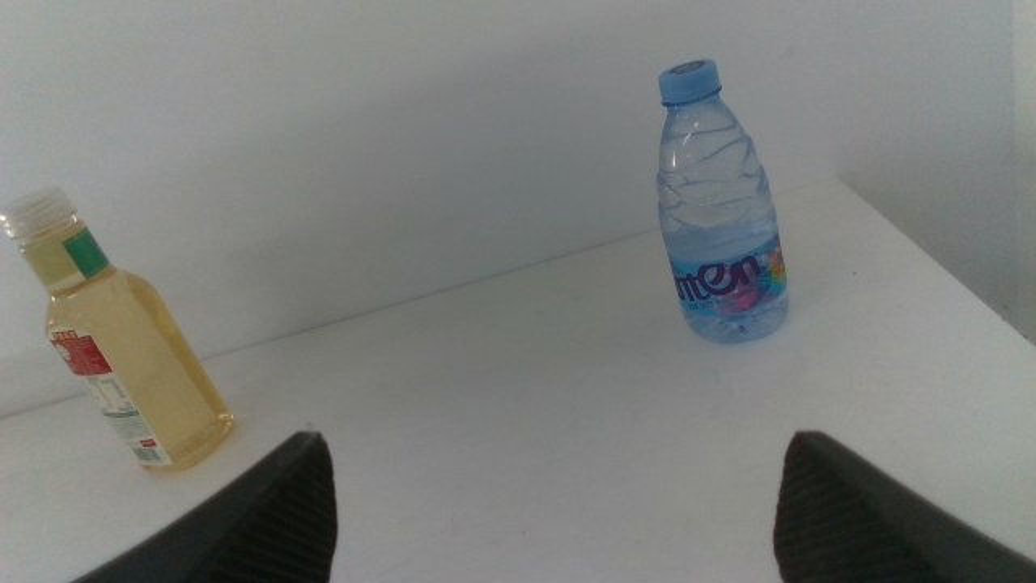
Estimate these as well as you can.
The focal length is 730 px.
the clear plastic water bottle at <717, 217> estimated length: 164 millimeters
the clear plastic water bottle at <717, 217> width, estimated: 60 millimeters
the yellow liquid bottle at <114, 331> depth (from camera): 475 millimeters
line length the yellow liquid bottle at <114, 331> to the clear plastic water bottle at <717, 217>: 383 millimeters
